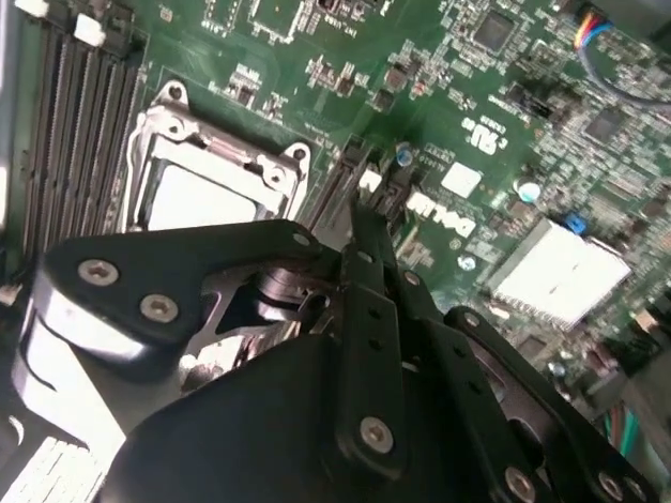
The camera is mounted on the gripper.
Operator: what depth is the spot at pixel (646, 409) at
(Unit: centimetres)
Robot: The camera is 18.8 cm from the spot at pixel (646, 409).
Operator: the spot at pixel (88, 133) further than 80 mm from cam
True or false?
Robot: true
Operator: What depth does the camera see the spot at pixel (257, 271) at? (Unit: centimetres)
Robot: The depth is 10.5 cm.
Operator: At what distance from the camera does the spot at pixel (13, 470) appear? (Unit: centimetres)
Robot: 22.5 cm.
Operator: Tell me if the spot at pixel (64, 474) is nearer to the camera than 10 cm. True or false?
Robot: false
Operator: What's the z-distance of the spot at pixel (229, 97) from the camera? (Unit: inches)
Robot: Around 6.8 in.
